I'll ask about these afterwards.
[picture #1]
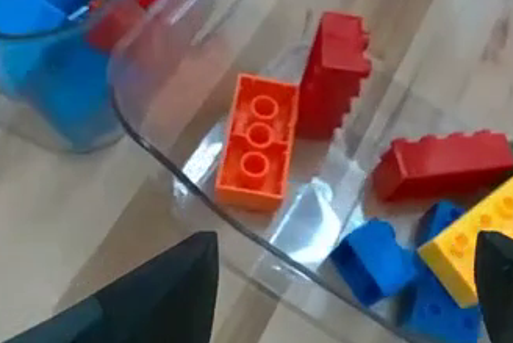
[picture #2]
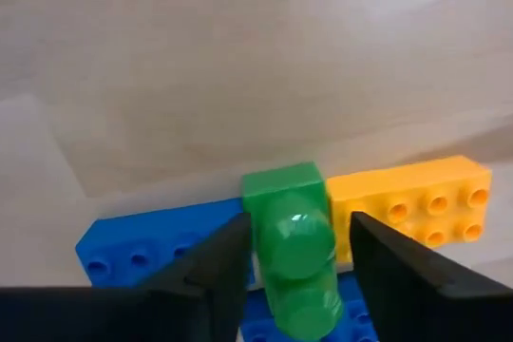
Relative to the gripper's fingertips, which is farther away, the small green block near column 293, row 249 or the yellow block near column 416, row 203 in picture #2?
The yellow block.
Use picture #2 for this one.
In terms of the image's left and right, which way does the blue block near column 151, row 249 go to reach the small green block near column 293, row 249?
Right.
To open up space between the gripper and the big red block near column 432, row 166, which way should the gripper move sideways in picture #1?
Left.
